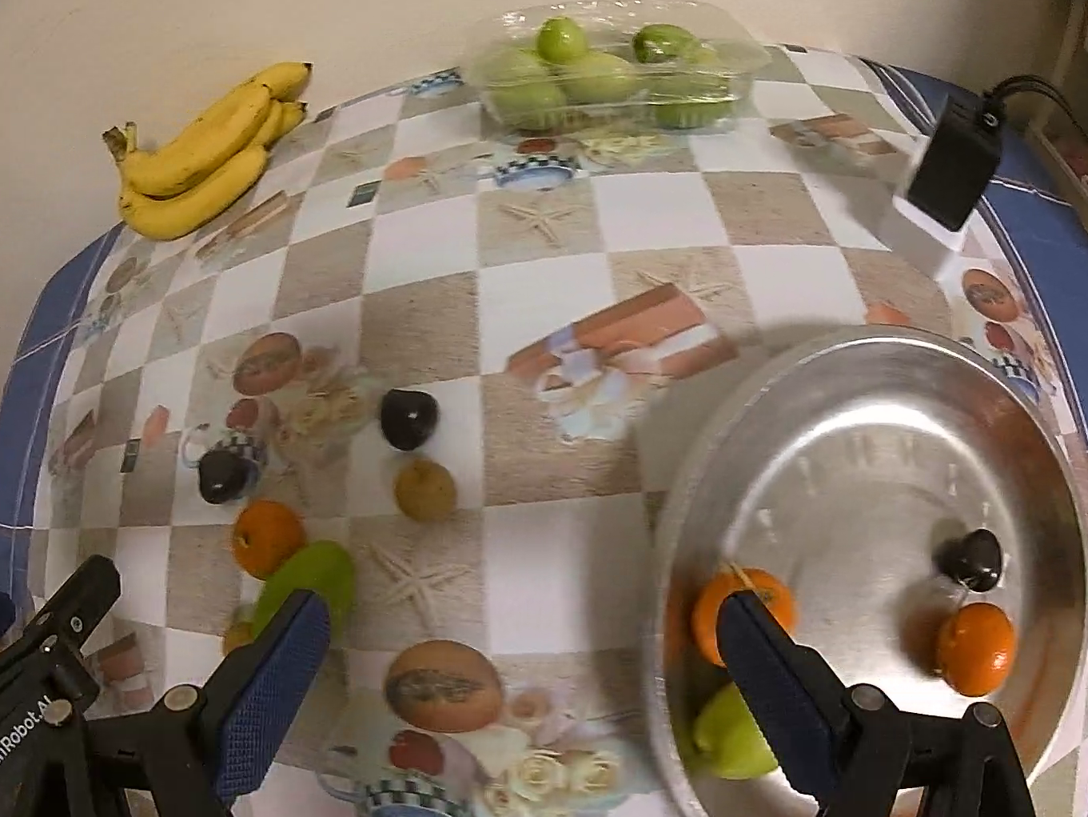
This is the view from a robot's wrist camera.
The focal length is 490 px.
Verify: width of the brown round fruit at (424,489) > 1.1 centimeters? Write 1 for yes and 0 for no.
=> 1
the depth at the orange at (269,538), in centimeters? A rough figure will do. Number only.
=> 19
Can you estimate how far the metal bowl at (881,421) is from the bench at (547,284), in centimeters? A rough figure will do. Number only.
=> 17
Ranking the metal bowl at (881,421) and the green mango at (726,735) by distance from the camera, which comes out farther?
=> metal bowl
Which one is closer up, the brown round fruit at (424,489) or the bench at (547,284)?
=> brown round fruit
